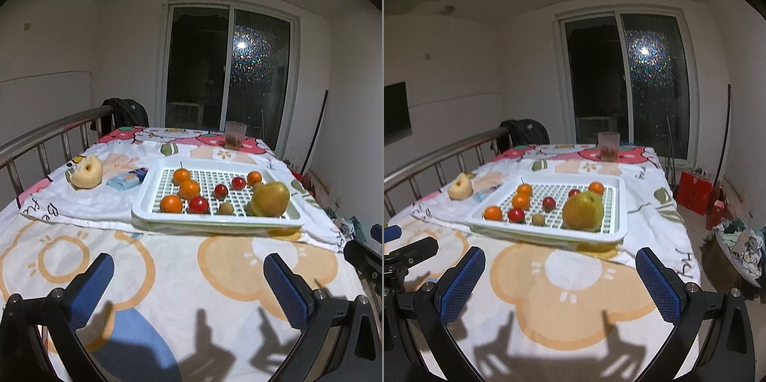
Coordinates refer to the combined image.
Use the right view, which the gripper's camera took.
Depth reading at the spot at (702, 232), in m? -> Close to 1.28 m.
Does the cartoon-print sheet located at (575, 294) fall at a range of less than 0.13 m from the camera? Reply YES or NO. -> NO.
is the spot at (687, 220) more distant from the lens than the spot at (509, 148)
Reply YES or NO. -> YES.
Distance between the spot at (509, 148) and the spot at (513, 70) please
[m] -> Roughly 1.68 m in a straight line.
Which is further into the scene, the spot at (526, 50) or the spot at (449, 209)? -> the spot at (526, 50)
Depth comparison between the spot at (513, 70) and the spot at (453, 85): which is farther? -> Looks like the spot at (513, 70).
